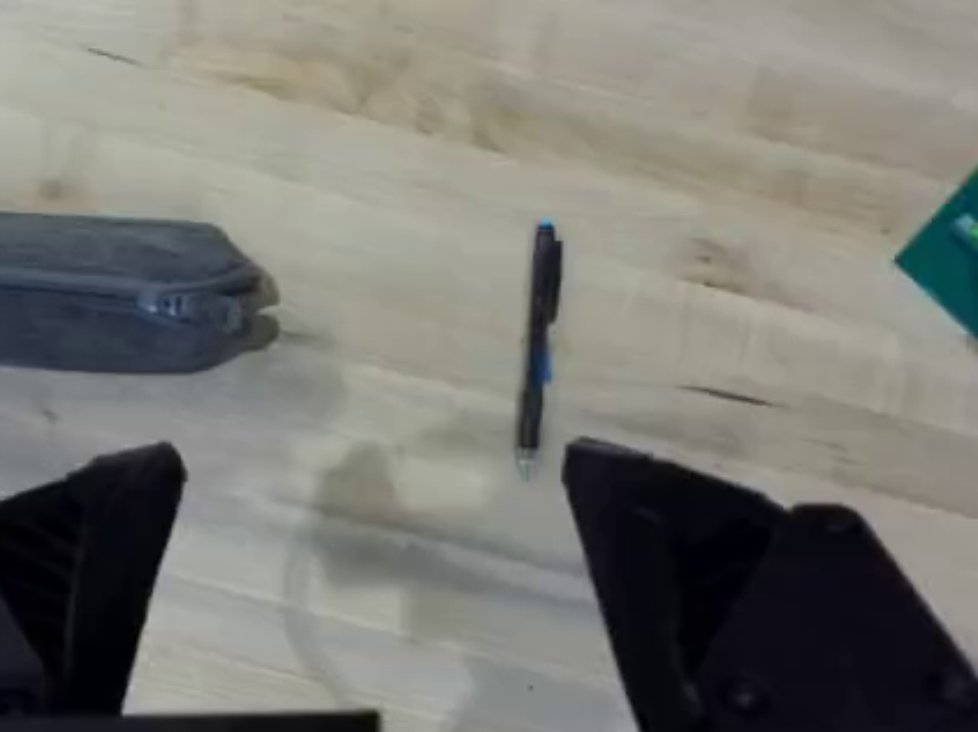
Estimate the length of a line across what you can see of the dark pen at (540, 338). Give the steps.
Actual size ~ 14.4 cm
Endpoints: (527, 478), (551, 224)
Apparent size = sqrt((551 - 527)**2 + (478 - 224)**2) = 255 px
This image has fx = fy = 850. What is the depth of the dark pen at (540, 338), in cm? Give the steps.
Depth = focal length * actual size / apparent size = 850 * 14.4 / 255 = 48.0 cm
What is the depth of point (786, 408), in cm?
48.1
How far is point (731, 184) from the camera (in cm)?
48.5
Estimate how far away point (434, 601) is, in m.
0.479
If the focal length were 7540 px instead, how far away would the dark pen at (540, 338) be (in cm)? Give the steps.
Depth = focal length * actual size / apparent size = 7540 * 14.4 / 255 = 425.8 cm
